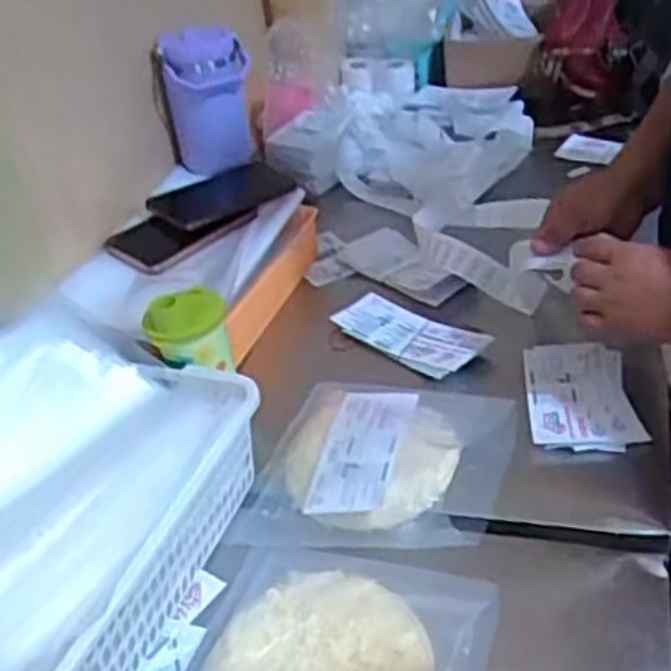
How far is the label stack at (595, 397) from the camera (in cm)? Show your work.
Edges: (531, 437), (652, 437)
True span ≈ 11.2 cm
Span in the image = 652 - 531 = 121 px
Focal length ≈ 880 px
Distance = focal length × true span / span in the image = 880 × 11.2 / 121 = 81.5 cm
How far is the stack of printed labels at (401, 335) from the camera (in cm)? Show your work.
Edges: (336, 312), (471, 361)
True span ≈ 15.0 cm
Span in the image = √((471 - 336)² + (361 - 312)²) = 144 px
Distance = focal length × true span / span in the image = 880 × 15.0 / 144 = 91.7 cm
